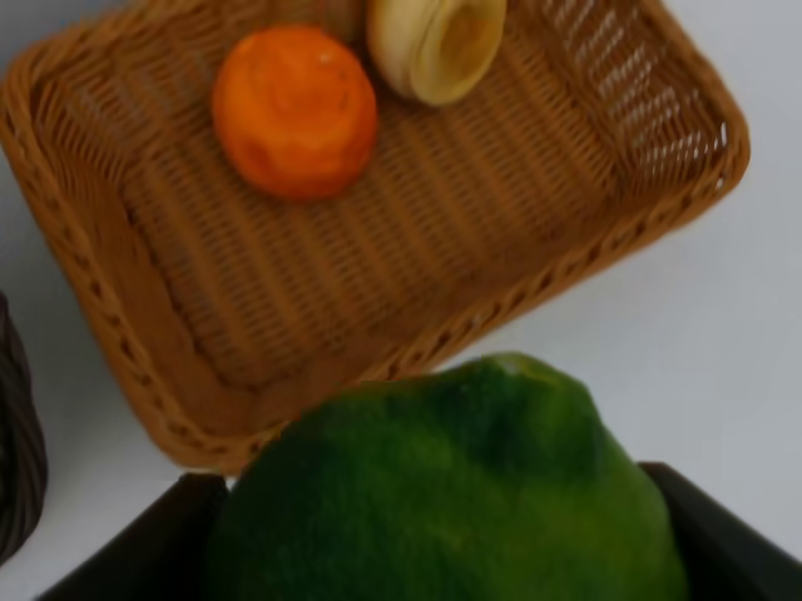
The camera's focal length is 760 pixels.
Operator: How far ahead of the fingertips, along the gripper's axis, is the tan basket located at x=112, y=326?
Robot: 6.3 inches
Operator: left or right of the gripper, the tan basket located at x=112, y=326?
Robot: left
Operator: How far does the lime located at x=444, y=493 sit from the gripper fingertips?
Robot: 1.8 inches
